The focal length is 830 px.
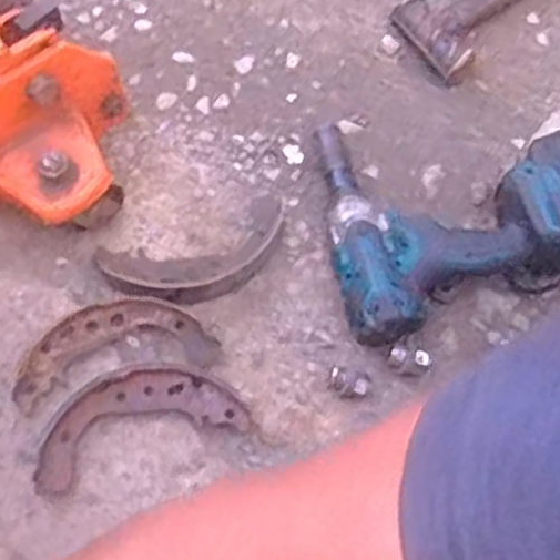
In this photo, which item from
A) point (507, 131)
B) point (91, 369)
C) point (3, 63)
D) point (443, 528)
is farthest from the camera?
point (507, 131)

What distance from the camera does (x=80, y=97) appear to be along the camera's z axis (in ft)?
2.312

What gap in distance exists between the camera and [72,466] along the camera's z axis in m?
0.671

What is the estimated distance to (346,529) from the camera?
23.7 centimetres

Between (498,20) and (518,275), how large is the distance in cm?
27.3

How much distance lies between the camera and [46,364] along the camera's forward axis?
691 mm

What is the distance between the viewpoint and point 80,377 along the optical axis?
69.9 centimetres

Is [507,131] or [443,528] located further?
[507,131]

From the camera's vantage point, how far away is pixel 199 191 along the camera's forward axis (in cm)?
77.6

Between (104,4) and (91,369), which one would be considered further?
(104,4)

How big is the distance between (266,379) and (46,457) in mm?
189

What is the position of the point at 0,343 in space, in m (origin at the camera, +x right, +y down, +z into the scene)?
(-0.239, 0.054, 0.716)

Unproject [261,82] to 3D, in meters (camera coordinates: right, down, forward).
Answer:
(-0.019, -0.198, 0.834)

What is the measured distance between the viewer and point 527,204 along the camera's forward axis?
0.706m

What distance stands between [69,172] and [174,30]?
248mm

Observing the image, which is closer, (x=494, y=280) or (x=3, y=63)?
(x=3, y=63)

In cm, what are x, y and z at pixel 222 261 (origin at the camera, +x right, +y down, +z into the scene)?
(-5.0, -1.7, 73.0)

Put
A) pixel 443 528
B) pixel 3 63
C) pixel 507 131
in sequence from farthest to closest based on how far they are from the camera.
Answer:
pixel 507 131 > pixel 3 63 > pixel 443 528

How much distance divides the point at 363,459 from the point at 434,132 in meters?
0.591

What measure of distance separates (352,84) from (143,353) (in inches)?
13.35

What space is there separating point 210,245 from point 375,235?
155 millimetres

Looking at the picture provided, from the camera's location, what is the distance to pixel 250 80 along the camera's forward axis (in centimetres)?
83.4

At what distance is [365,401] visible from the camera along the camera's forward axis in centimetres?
70.6
